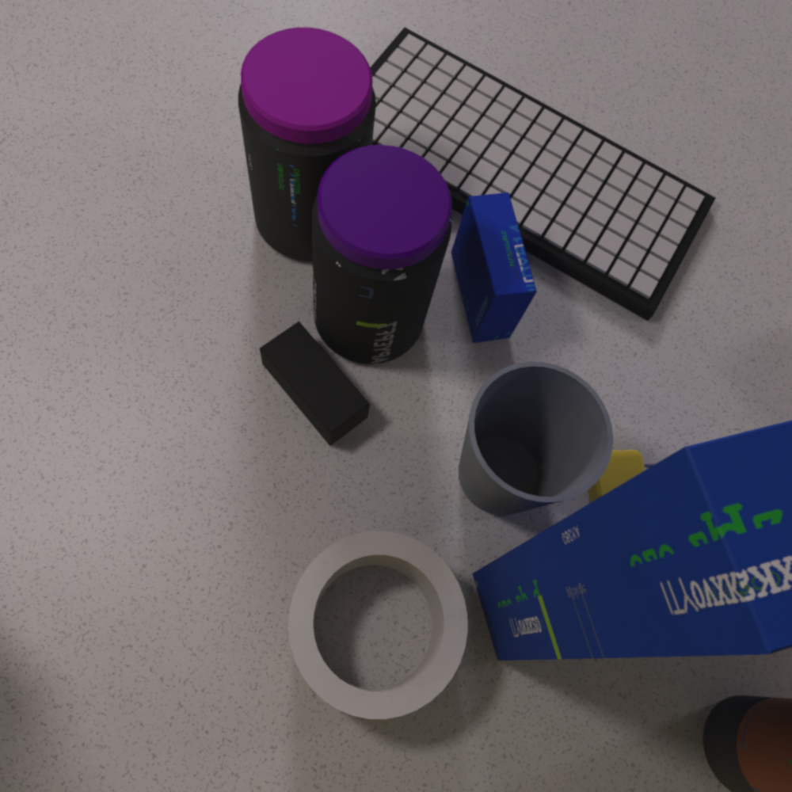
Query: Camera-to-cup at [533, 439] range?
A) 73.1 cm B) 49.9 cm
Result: B)
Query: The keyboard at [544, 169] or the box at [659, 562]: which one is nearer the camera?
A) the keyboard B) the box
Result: B)
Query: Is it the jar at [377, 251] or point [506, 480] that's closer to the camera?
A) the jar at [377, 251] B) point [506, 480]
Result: A)
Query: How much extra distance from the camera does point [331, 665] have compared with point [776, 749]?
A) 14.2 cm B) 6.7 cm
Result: B)
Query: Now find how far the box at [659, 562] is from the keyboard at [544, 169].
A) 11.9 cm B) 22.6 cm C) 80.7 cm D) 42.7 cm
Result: D)
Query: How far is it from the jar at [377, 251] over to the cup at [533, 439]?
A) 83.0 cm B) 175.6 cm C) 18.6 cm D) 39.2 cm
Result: C)
